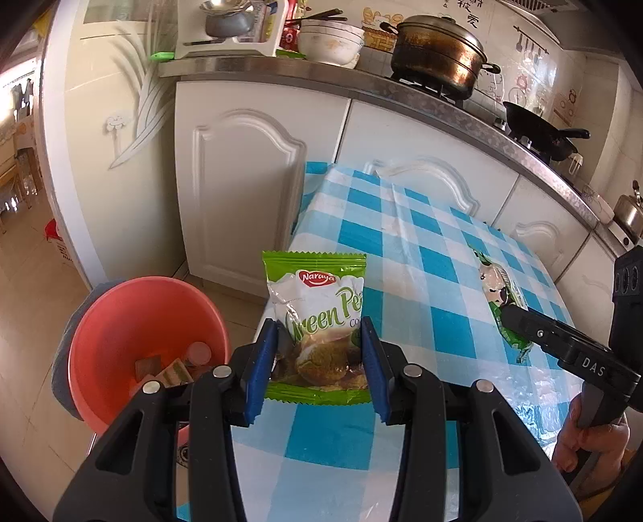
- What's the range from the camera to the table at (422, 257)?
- Approximately 11.9 in.
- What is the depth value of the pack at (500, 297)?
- Approximately 6.0 in.
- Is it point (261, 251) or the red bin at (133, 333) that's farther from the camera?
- Point (261, 251).
